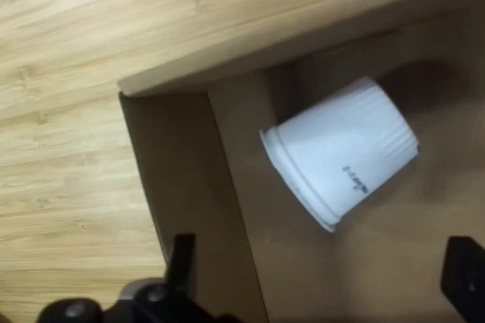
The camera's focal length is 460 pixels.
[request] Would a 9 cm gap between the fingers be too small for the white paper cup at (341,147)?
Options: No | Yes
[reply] No
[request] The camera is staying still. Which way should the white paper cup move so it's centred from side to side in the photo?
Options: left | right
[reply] left
